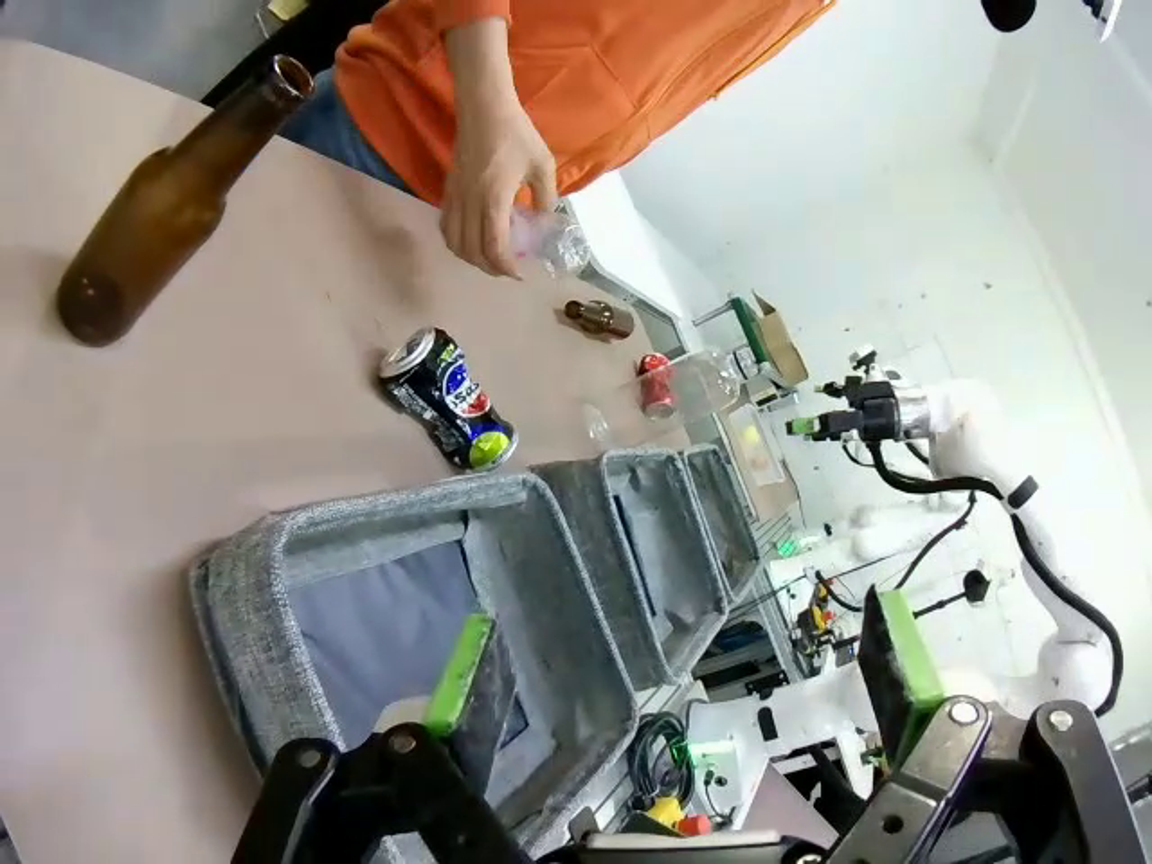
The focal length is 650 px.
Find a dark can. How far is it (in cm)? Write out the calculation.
Position in the image: (425, 378)
Edge pixels: (399, 348), (508, 456)
Size in the image = √((508 − 399)² + (456 − 348)²) = 153 px
Physical size ≈ 13.0 cm
Distance = focal length × physical size / size in the image = 650 × 13.0 / 153 = 55.2 cm
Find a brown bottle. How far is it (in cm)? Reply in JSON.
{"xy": [166, 211], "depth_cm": 23.9}
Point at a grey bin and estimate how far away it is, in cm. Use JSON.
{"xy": [501, 526], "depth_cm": 52.8}
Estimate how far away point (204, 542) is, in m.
0.321
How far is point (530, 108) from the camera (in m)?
0.645
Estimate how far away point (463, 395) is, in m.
0.534
